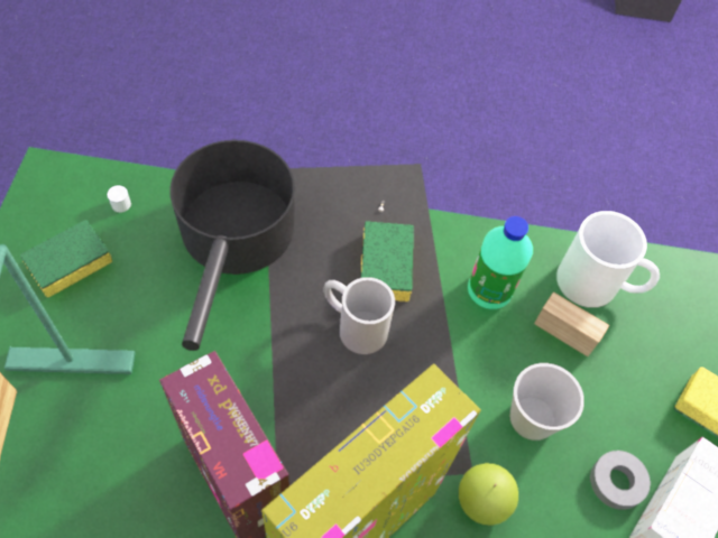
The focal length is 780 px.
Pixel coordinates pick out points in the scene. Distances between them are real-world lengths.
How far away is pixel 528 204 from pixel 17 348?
164.4cm

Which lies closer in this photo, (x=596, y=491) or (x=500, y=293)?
(x=596, y=491)

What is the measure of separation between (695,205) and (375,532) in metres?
1.914

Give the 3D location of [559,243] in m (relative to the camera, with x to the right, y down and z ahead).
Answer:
(0.301, -0.038, 1.168)

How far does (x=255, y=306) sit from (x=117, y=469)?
10.89 inches

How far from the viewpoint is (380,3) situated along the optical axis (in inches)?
107.60

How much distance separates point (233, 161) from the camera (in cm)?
114.5

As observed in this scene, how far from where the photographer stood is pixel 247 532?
0.860 metres

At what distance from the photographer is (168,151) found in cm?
233.9

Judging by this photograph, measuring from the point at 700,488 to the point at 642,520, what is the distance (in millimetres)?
83

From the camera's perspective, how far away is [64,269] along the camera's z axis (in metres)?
1.059

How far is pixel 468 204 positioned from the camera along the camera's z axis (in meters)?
2.308

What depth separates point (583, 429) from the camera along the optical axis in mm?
1019

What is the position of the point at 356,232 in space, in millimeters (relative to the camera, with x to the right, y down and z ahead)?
(-4, -54, 1155)

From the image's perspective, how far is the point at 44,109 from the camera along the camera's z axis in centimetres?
239.4

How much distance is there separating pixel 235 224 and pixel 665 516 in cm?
68.6

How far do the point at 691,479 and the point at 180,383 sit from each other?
1.969 ft

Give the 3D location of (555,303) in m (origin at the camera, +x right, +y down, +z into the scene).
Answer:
(0.269, 0.047, 1.060)

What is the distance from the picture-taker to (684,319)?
3.653ft
